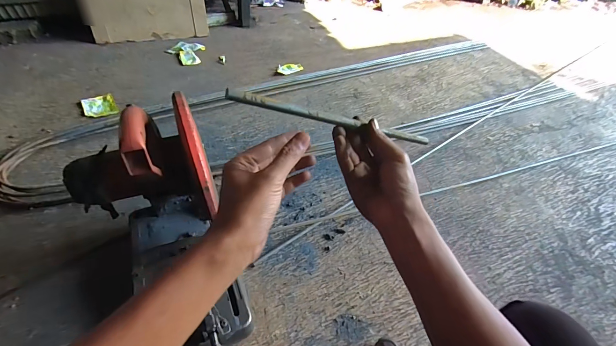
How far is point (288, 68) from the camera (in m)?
1.730
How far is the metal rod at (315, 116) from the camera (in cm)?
35.8
